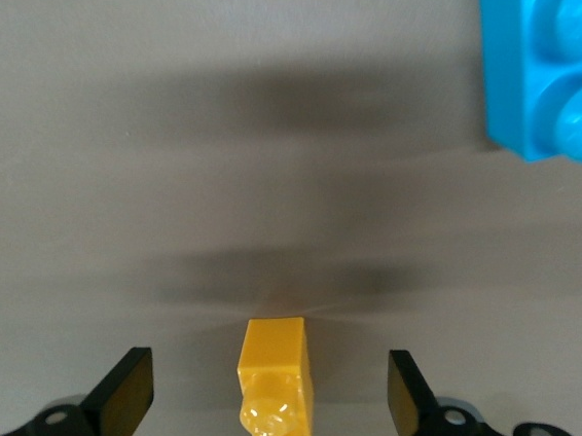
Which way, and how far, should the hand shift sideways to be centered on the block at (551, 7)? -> right: 8.4 centimeters
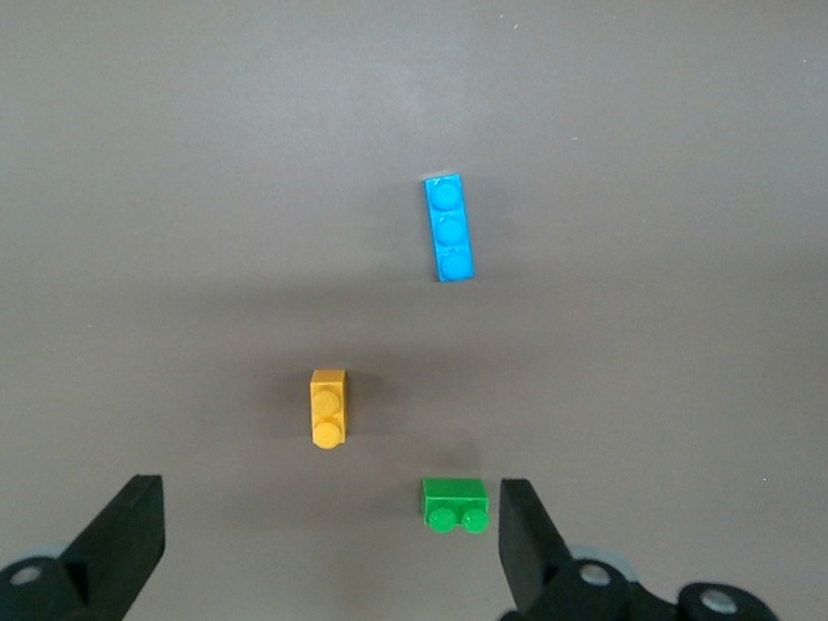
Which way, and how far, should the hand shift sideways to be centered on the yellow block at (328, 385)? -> left: 3.0 centimeters
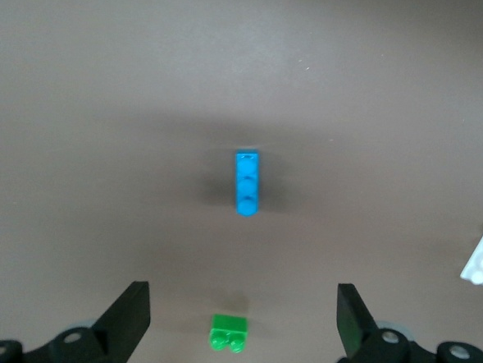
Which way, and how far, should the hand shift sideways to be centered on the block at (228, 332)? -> left: 5.4 centimeters
